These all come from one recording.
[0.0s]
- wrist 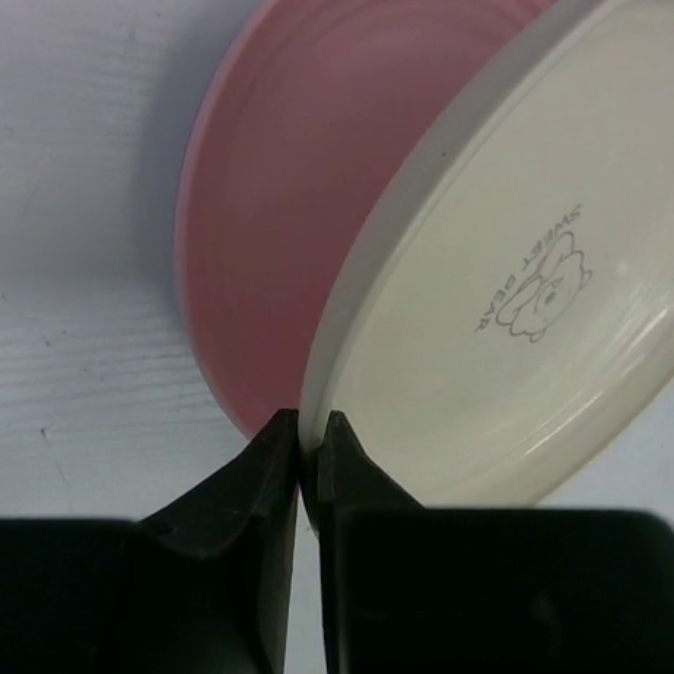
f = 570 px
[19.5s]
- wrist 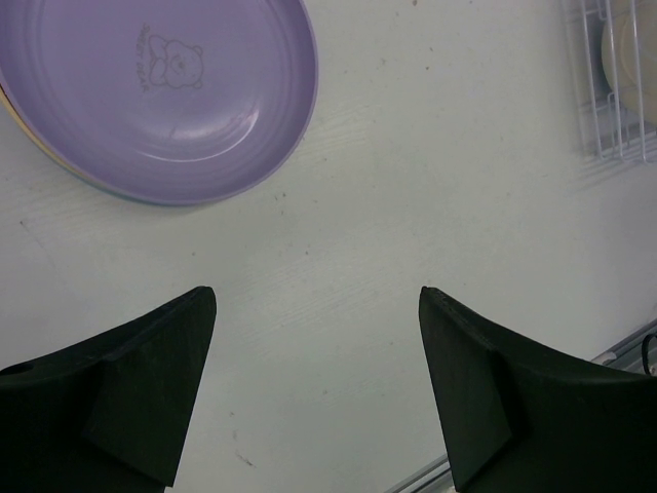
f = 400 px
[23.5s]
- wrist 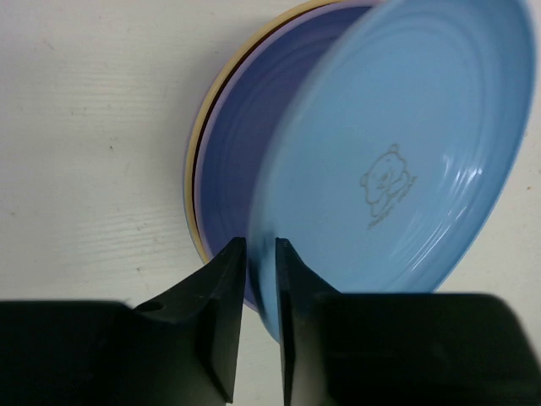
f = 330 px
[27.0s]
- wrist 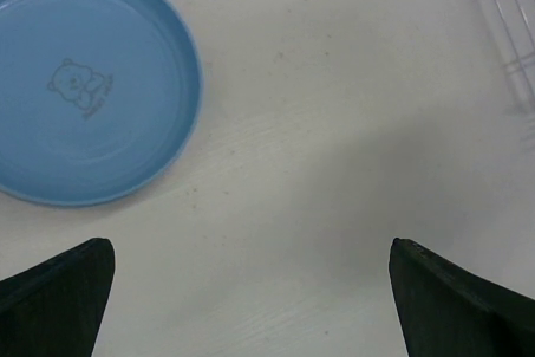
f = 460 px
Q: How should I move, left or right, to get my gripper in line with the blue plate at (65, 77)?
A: Left.
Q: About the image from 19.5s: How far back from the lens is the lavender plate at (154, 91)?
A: 284 millimeters.
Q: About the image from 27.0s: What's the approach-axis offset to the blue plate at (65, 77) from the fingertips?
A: 244 millimeters.
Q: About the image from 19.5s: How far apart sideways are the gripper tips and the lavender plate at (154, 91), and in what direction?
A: Left by 120 millimeters.
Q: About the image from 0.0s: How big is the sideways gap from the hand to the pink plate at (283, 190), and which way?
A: Left by 10 millimeters.
